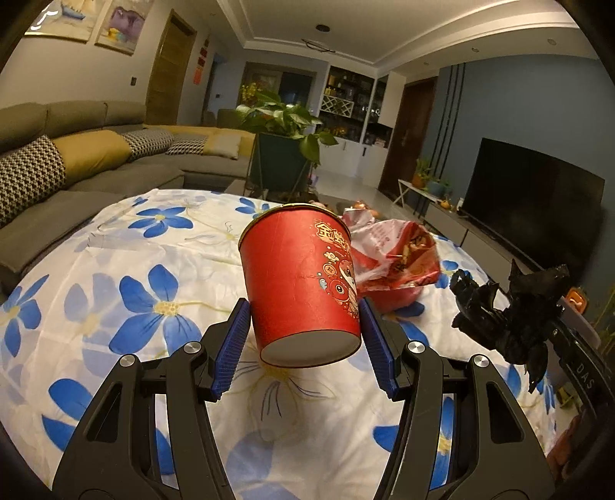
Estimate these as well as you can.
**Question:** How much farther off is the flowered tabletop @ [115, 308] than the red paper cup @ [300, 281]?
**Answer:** by 0.04m

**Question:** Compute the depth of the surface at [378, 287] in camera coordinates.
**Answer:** Somewhere near 0.22m.

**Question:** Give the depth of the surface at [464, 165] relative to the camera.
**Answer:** Roughly 2.19m.

